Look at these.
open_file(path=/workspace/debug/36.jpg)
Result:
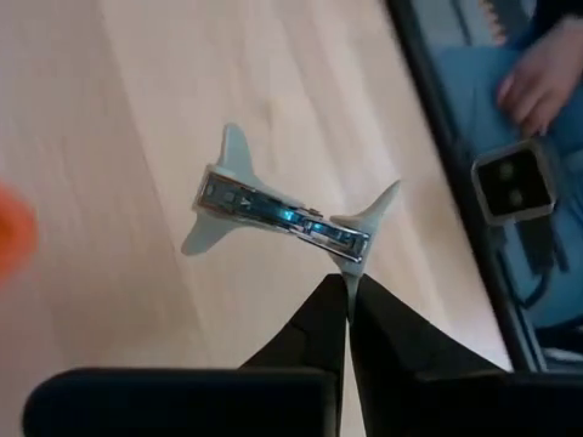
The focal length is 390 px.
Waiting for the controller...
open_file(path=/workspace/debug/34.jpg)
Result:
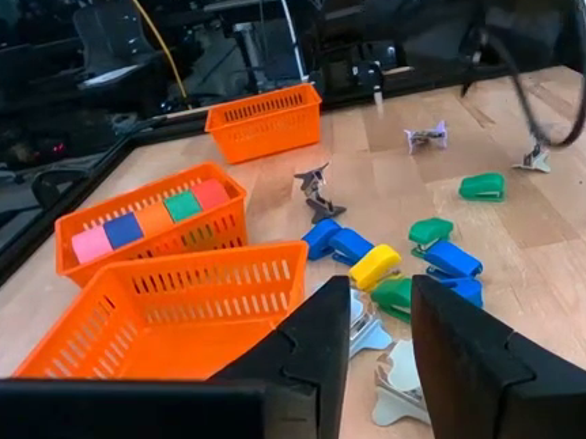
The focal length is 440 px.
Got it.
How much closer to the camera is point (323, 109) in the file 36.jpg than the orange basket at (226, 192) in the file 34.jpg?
18.5 centimeters.
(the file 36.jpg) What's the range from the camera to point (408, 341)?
About 6.6 centimeters.
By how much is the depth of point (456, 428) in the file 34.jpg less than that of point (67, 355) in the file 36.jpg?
6.9 centimeters.
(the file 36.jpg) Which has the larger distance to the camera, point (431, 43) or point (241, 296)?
Point (431, 43).
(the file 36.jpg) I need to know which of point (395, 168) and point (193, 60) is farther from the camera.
Point (395, 168).
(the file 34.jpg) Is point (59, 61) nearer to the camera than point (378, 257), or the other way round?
Point (378, 257).
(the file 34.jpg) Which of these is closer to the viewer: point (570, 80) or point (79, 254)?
Point (79, 254).
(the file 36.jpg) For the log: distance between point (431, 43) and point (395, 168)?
About 11.3 centimeters.
